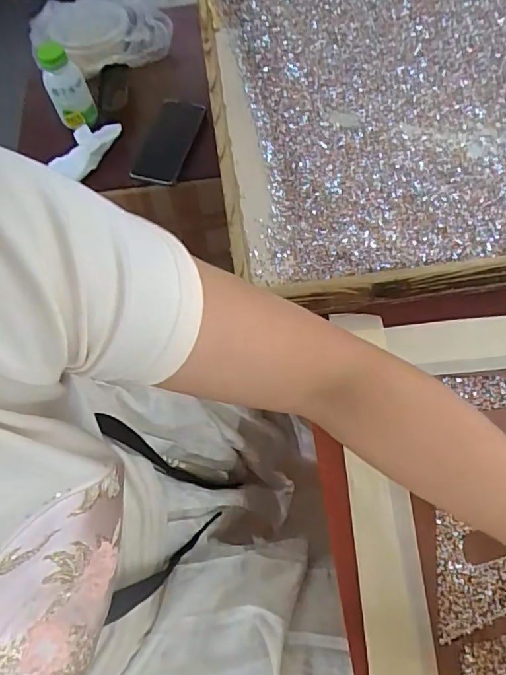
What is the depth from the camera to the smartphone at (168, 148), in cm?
82.8
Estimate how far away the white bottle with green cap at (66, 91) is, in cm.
76.5
